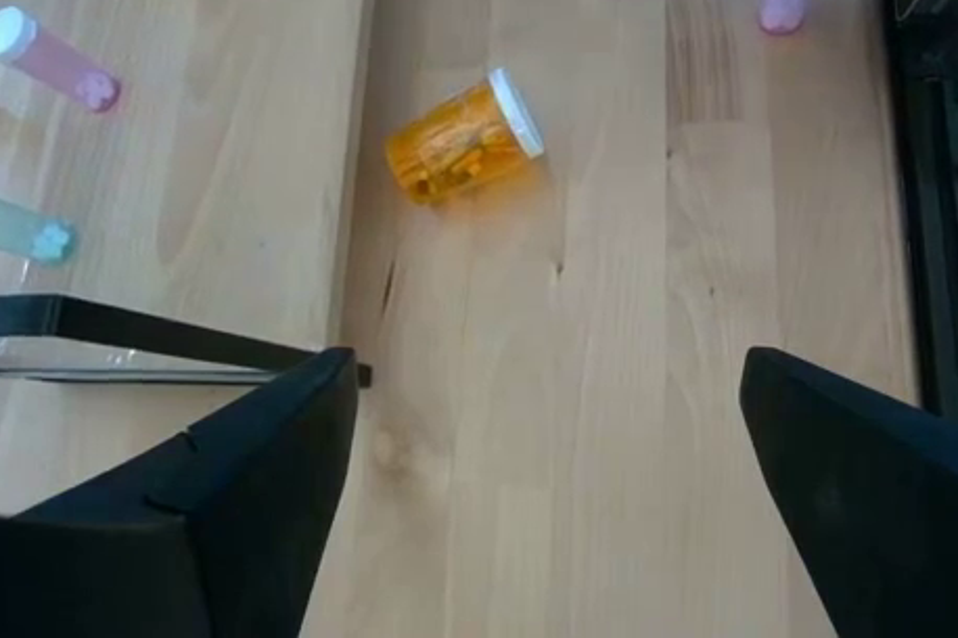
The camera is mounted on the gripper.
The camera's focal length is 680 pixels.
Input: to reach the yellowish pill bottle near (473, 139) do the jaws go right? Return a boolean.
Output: false
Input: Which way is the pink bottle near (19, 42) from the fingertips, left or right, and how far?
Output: left 23.4 cm
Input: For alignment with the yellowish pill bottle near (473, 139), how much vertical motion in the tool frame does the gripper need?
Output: up 0.5 cm
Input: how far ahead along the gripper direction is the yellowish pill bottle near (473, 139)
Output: 21.8 cm
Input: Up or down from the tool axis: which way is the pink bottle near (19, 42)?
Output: up
